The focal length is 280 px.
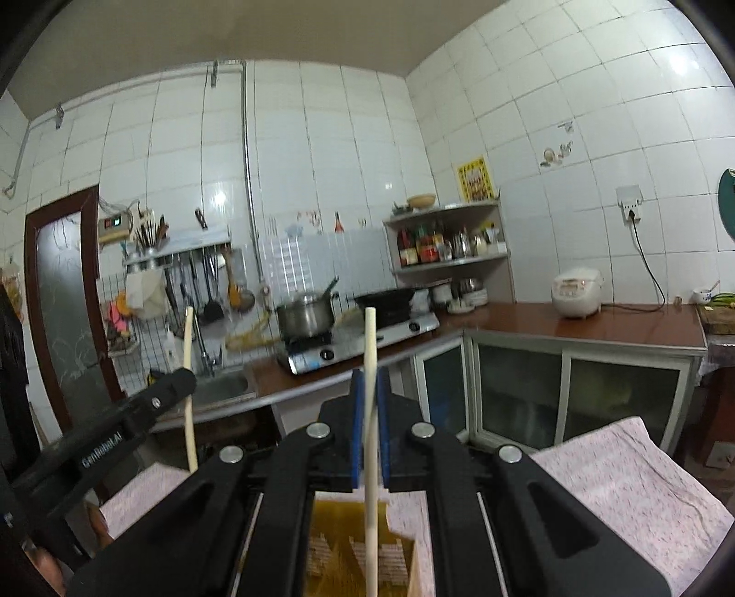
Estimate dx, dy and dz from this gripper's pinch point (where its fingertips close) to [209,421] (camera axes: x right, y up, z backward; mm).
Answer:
(-573, -397, -709)

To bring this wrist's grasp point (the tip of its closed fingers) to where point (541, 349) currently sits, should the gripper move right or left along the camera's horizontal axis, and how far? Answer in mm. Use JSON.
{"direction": "right", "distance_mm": 671}

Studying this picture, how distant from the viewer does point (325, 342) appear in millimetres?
1125

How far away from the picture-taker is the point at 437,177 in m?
1.968

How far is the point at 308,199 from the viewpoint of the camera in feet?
5.078

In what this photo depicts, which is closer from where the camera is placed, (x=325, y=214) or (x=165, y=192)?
(x=165, y=192)

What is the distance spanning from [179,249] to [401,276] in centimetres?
132.8

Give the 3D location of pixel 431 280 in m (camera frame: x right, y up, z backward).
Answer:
(0.420, 0.140, -1.863)

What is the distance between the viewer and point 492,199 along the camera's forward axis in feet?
5.070

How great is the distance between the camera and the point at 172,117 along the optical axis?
1.098 meters

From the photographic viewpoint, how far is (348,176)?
5.483 ft

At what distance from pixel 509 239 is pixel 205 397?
180.1 centimetres

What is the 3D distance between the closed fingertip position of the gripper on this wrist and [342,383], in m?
0.984

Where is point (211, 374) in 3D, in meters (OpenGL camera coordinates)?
(-0.745, -0.345, -1.162)

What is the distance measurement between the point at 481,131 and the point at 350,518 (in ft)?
6.563

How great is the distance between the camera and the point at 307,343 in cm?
113.6

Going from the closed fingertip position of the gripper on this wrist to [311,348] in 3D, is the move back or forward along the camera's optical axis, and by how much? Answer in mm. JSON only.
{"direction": "forward", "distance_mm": 938}

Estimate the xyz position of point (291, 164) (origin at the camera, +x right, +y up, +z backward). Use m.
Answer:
(-0.451, 0.809, -1.489)

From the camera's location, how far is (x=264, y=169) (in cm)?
141.1

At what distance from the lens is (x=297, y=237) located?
4.987ft

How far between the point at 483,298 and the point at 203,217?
1.736m

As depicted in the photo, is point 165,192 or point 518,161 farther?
point 518,161

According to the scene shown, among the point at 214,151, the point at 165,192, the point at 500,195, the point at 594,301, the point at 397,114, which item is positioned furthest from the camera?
the point at 397,114

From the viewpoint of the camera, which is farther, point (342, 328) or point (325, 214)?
point (325, 214)

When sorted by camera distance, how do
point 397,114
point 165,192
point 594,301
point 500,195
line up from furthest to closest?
point 397,114, point 500,195, point 165,192, point 594,301

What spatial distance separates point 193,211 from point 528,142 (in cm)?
190.6

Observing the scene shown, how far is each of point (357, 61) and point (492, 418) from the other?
101.83 inches
